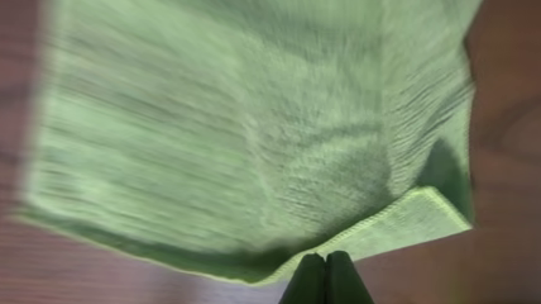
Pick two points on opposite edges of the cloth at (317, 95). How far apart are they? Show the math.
True size ≈ 26.8 cm
Opposite edges: (39, 95), (472, 95)
Size in pixels = 472 − 39 = 433 px
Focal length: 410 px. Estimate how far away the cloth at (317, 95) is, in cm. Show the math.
Distance = focal length × true size / size in pixels = 410 × 26.8 / 433 = 25.4 cm
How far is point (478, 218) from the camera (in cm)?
28.2
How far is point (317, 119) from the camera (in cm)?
25.7
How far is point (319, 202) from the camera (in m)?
0.28
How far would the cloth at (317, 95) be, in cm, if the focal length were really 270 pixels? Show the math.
Distance = focal length × true size / size in pixels = 270 × 26.8 / 433 = 16.7 cm
